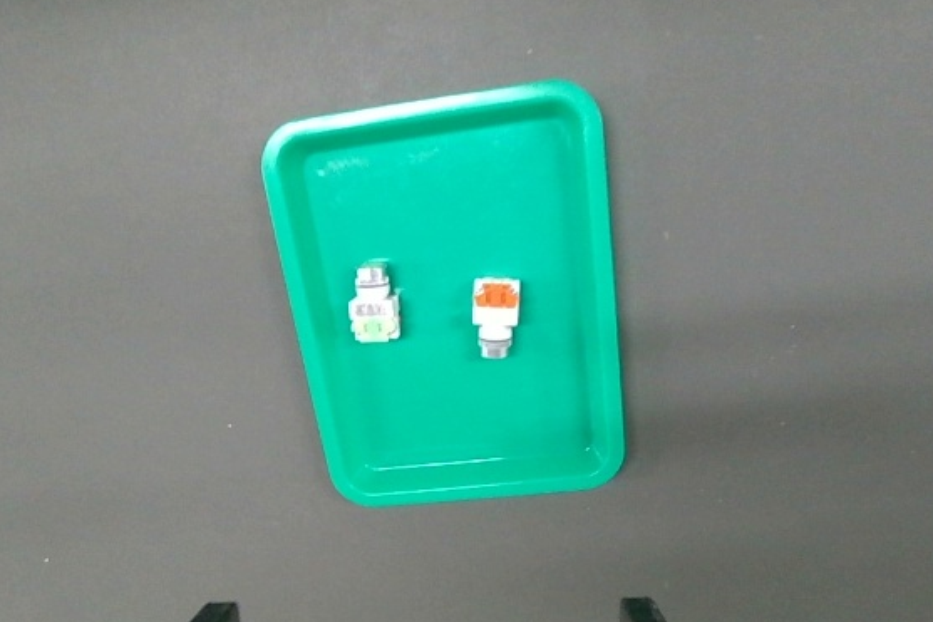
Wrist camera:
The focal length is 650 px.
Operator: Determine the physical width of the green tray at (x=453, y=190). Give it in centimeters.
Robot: 26.3 cm.
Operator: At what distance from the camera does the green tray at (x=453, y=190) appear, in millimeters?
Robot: 528 mm.
